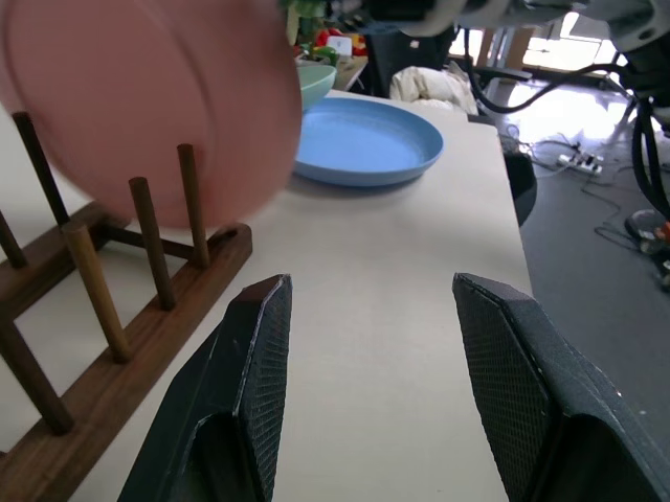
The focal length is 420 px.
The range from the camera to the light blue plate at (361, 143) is 483 millimeters.
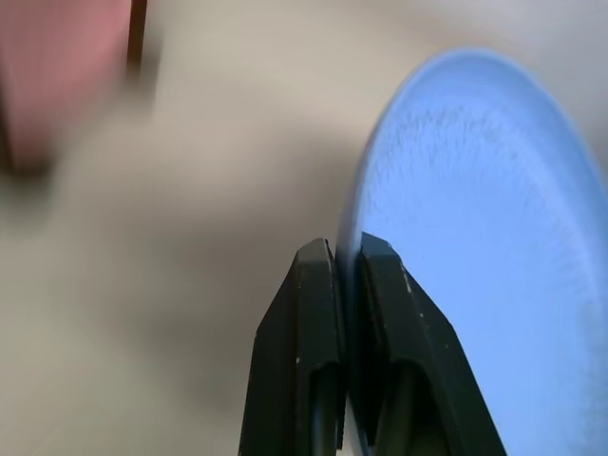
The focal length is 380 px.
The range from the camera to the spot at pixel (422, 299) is 70 millimeters.
